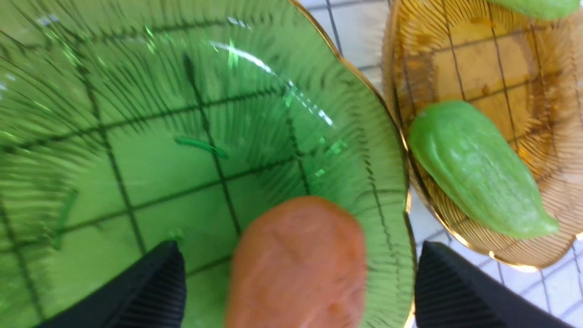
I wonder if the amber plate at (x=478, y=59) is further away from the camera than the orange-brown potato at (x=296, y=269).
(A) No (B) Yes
B

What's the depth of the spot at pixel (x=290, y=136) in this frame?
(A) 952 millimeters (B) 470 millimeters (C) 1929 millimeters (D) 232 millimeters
D

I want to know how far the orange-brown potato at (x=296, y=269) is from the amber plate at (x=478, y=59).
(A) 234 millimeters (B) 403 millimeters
A

